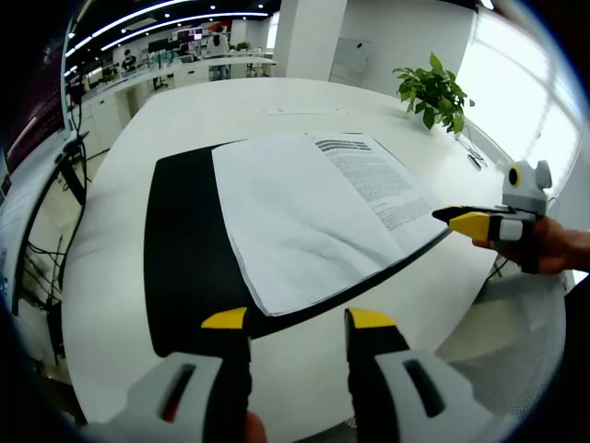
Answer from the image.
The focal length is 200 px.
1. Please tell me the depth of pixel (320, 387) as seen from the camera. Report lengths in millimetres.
124 mm
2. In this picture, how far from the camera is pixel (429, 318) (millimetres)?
171 mm
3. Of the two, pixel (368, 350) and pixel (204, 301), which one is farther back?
pixel (204, 301)
